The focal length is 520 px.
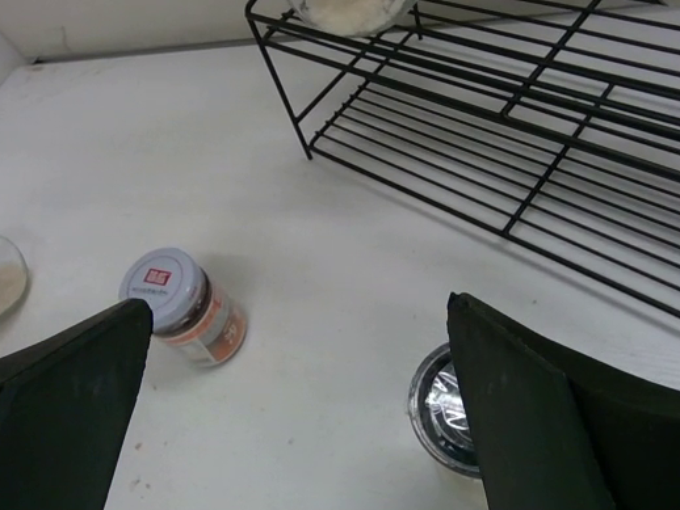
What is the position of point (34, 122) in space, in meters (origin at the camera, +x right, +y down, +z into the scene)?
(-0.433, -0.188, 0.706)

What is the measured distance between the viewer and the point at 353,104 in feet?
1.792

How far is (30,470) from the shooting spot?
0.085 m

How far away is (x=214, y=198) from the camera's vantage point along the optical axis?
0.529 meters

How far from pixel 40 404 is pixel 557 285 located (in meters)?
0.367

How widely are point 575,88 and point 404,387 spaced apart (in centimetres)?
31.7

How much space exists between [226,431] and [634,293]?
1.023 feet

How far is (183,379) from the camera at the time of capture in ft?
1.407

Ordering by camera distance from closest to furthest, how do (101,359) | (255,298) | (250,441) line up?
(101,359) → (250,441) → (255,298)

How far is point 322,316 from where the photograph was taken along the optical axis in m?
0.426

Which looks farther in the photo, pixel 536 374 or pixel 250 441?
pixel 250 441

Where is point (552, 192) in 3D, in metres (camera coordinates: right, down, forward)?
(0.172, -0.052, 0.428)

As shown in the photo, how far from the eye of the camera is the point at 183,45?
71.7 centimetres

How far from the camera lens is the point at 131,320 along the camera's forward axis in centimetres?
13.1

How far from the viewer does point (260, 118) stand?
22.67 inches

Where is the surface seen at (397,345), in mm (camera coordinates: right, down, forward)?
(43, 68, 396)

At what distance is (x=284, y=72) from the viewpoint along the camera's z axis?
1.994 feet

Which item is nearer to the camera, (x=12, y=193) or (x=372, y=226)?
(x=372, y=226)

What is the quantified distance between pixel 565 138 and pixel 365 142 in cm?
18.9

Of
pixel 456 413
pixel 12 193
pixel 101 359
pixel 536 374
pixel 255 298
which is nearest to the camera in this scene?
pixel 536 374

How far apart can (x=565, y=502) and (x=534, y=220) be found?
0.363 meters

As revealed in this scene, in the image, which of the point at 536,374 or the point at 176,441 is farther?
the point at 176,441

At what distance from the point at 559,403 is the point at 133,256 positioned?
0.499 metres
